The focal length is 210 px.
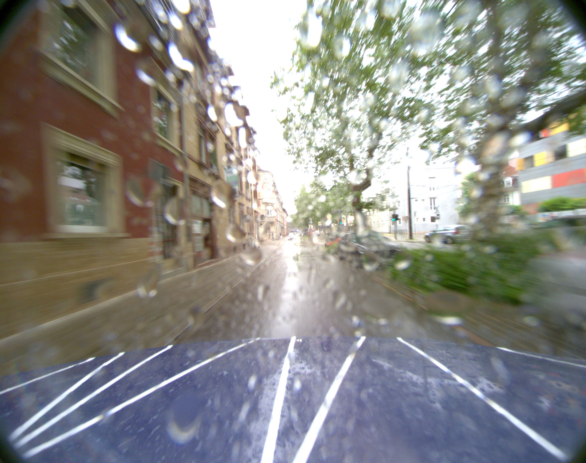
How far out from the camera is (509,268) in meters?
4.31

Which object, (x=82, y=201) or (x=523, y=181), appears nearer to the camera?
(x=82, y=201)

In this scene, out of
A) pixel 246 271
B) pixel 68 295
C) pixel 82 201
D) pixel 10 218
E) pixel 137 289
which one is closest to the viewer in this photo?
pixel 10 218

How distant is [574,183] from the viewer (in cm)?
2008

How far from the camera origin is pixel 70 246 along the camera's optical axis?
3967 mm

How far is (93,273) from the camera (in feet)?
14.6

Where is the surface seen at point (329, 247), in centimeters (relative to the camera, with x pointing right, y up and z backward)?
(306, -116, -1770)

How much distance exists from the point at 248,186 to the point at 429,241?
17.2m

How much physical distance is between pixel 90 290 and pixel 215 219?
7.14 meters

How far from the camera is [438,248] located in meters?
18.4

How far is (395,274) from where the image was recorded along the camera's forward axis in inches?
284

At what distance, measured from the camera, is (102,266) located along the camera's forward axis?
15.4 ft

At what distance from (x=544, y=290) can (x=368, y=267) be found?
3.99 metres

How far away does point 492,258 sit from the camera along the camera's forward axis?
4.61 metres

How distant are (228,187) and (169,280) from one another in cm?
717

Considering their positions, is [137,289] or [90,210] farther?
[137,289]

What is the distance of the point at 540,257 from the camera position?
399cm

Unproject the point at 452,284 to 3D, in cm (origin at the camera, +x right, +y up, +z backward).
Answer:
(326, -105, -422)

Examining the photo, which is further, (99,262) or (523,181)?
(523,181)

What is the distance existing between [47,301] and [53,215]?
1.53 m

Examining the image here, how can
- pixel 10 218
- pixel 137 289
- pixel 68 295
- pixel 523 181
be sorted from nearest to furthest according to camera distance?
pixel 10 218 < pixel 68 295 < pixel 137 289 < pixel 523 181

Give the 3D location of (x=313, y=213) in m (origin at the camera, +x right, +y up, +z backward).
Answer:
(5.07, 5.36, -53.69)

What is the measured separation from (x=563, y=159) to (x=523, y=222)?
314 inches
